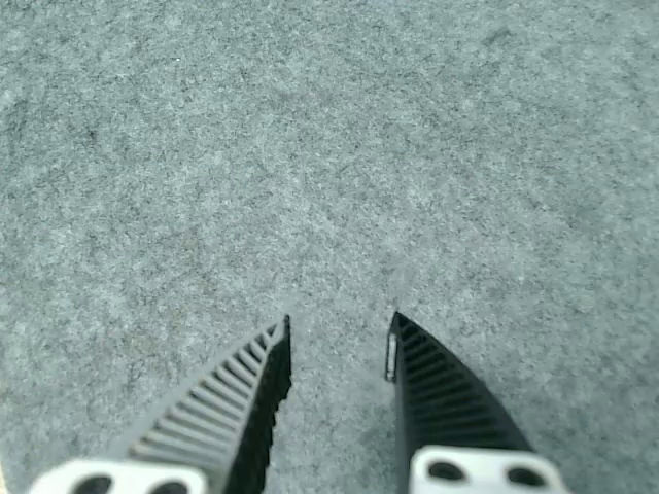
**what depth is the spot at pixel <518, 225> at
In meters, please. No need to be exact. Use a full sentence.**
The spot at pixel <518, 225> is at a depth of 0.20 m.

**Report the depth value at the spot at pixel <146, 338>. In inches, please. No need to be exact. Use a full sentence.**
The spot at pixel <146, 338> sits 7 in from the camera.

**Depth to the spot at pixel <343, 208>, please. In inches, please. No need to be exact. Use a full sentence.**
The range from the camera to the spot at pixel <343, 208> is 8 in.

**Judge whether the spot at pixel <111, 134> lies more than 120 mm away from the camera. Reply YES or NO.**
YES

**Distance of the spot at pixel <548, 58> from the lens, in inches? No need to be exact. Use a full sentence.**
The spot at pixel <548, 58> lies at roughly 9 in from the camera.

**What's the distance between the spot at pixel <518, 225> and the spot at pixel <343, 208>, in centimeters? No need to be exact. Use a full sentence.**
In the real scene, the spot at pixel <518, 225> and the spot at pixel <343, 208> are separated by 8 cm, point to point.

